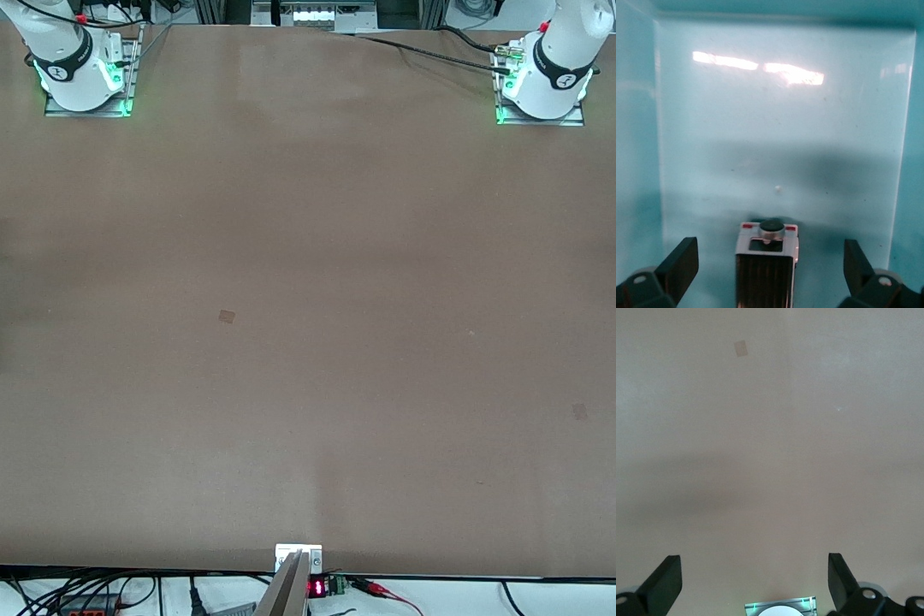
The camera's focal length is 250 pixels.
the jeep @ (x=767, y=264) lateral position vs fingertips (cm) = 0.5 left
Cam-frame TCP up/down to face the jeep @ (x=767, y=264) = down
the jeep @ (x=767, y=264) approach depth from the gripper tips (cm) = 1.7
